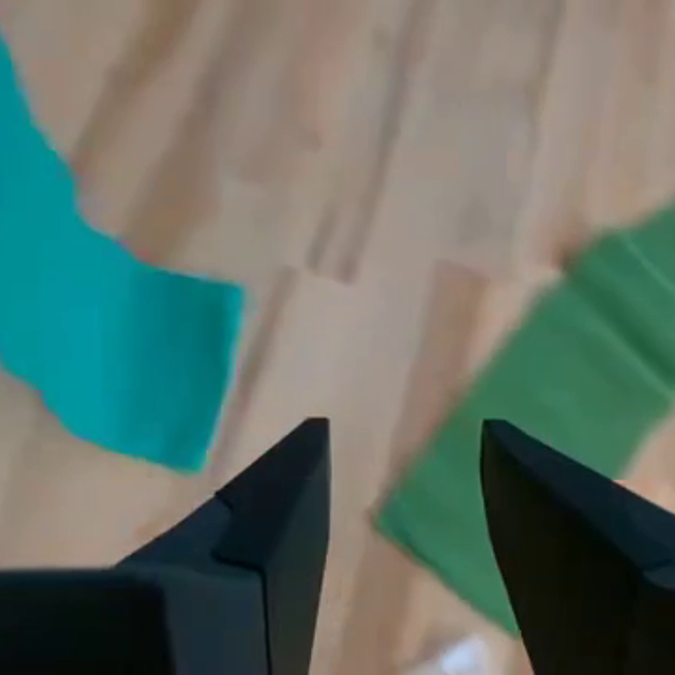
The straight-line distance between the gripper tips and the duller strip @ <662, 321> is 0.313 m.
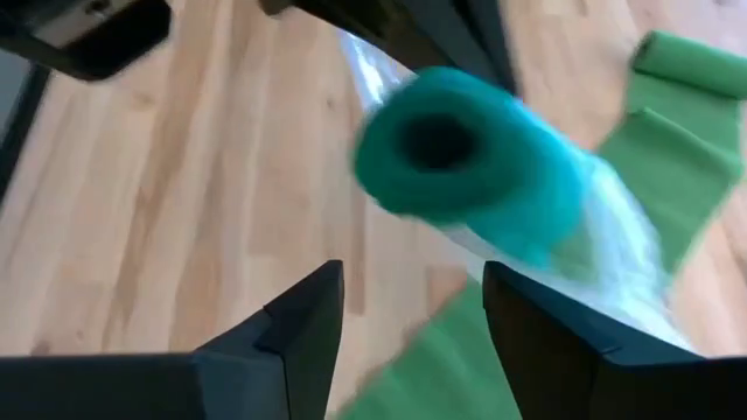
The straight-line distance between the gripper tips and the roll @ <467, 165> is 0.035 m.
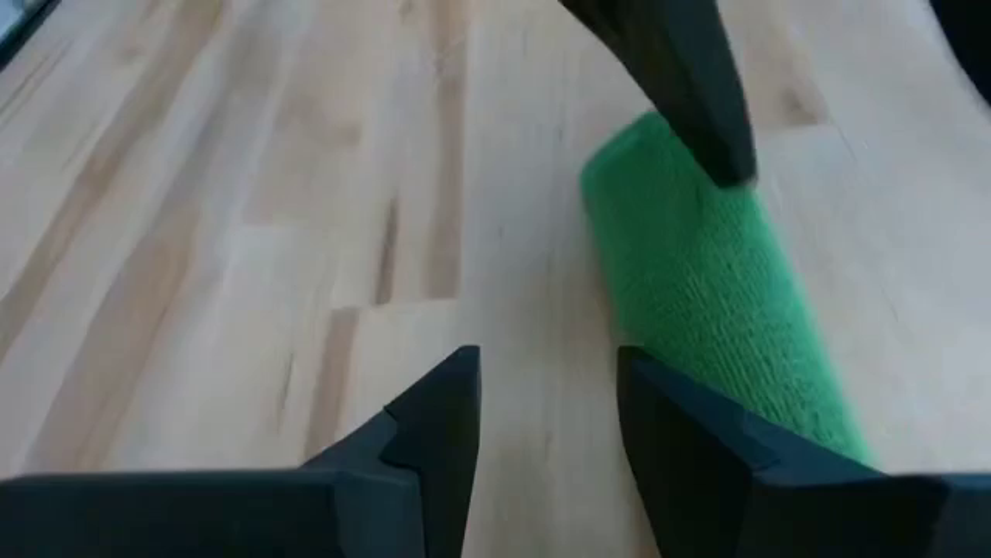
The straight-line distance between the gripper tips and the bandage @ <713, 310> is 0.035 m.
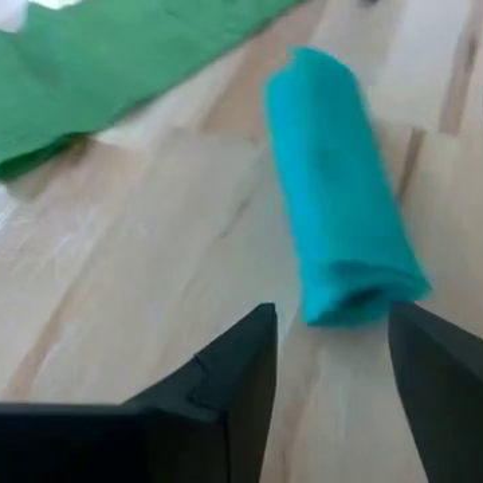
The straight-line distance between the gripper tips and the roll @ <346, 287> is 0.029 m.
